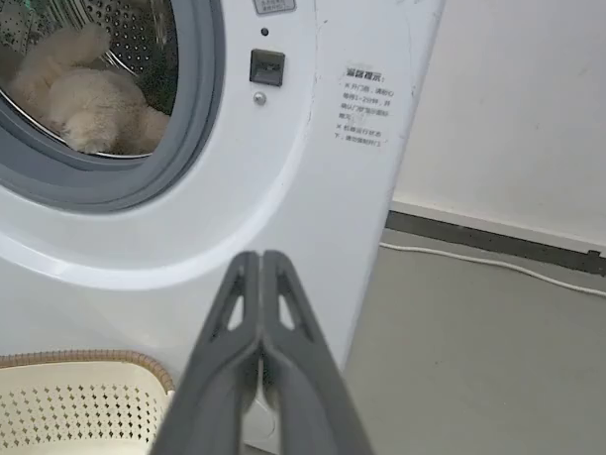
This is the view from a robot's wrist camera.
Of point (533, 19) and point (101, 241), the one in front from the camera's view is point (101, 241).
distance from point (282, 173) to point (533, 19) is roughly 0.569 metres
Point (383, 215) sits 0.371 metres from the camera.
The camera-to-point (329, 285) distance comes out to 0.417 metres.
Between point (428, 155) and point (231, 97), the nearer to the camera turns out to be point (231, 97).
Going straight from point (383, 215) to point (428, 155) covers 0.568 metres.
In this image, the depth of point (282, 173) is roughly 0.384 metres.
